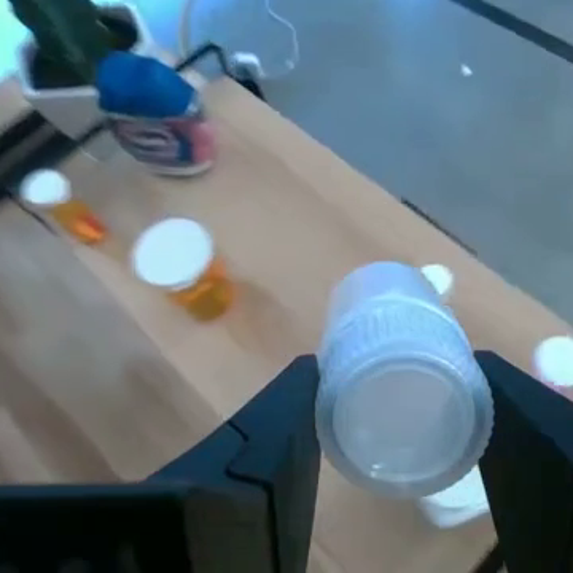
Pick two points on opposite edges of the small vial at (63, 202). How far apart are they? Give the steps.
Physical size ≈ 6.7 cm
Opposite edges: (27, 176), (105, 233)
Size in the image = √((105 - 27)² + (233 - 176)²) = 97 px
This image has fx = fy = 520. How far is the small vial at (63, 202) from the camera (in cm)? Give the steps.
Depth = focal length · physical size / size in the image = 520 · 6.7 / 97 = 35.9 cm
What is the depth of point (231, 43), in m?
1.91
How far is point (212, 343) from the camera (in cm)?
35.0
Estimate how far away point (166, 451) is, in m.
0.47
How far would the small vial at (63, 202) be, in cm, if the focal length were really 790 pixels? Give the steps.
Depth = focal length · physical size / size in the image = 790 · 6.7 / 97 = 54.6 cm
